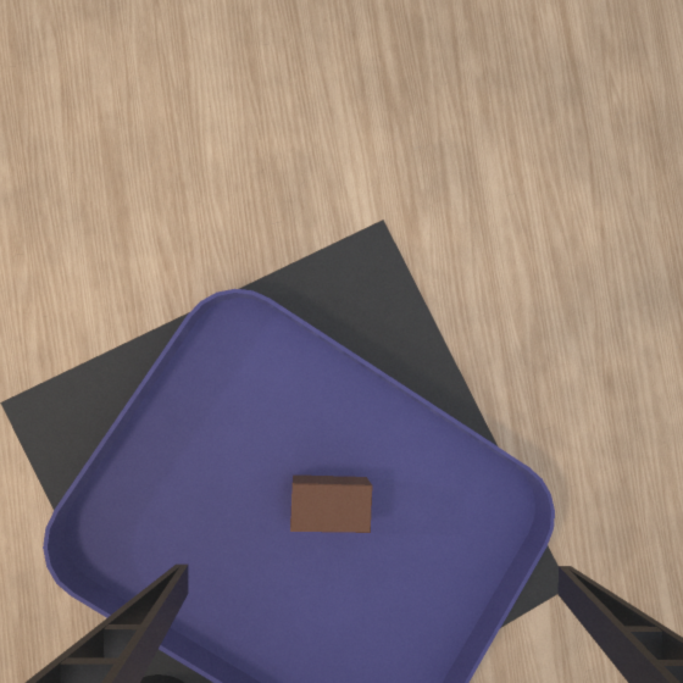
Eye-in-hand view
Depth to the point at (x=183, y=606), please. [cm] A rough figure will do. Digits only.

32

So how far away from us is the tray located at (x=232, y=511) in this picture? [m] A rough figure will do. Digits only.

0.33

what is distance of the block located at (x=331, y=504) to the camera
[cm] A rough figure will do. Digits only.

31

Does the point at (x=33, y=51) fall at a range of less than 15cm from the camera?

no

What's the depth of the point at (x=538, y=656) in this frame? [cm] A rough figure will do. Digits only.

35

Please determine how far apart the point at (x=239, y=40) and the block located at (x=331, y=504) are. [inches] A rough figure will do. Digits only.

12

